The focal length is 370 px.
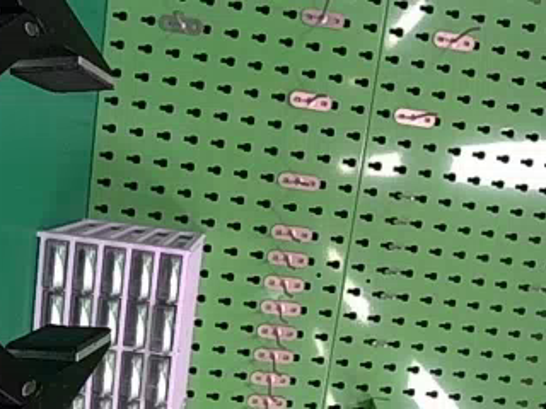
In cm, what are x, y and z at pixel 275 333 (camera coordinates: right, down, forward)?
(0.6, 25.1, 71.4)

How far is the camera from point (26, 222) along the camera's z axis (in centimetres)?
50.6

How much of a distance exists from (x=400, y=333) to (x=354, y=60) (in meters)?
0.531

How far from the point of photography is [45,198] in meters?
0.540

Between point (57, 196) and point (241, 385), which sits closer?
point (57, 196)

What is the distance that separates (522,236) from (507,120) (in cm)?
22.8

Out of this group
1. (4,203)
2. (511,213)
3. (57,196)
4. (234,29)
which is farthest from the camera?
(511,213)

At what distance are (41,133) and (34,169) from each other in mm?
51

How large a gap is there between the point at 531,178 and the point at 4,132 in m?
0.855

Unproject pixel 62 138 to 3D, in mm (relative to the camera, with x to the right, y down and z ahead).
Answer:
(-321, -100, 566)

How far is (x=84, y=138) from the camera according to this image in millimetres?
631

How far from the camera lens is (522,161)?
704 mm

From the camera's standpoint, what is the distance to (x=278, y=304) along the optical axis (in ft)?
2.320

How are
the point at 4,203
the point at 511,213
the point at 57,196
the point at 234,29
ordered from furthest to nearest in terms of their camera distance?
1. the point at 511,213
2. the point at 234,29
3. the point at 57,196
4. the point at 4,203

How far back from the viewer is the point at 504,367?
73.4cm

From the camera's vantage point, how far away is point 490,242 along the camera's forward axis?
2.316 ft

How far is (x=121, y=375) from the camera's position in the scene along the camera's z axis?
1.827 feet

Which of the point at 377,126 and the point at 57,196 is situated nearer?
the point at 57,196

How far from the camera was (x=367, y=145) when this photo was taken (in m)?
0.680

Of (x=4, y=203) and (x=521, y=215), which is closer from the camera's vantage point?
(x=4, y=203)

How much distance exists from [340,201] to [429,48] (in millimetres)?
323

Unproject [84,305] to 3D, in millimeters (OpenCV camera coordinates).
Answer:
(-275, 149, 540)

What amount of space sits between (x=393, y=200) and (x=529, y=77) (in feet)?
1.119
